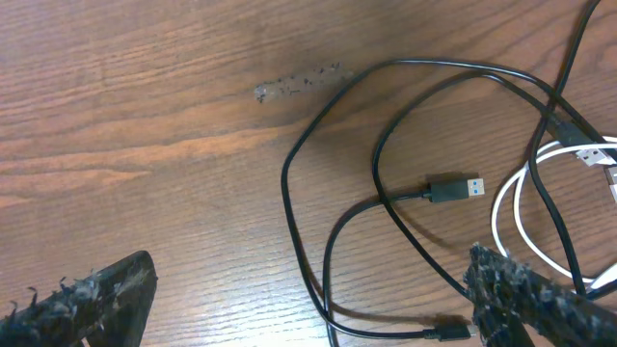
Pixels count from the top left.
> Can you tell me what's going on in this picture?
Several black cables and some white cabling lie loosely crossed on a brown wood-grain surface, with the dark tips of a gripper showing at the bottom edge.
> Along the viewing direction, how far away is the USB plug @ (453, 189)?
about 22.9cm
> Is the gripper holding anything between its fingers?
No, nothing is between them
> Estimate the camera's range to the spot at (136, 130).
about 26.2cm
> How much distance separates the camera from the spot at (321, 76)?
about 25.5cm
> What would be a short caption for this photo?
Tangled cables on a wooden table
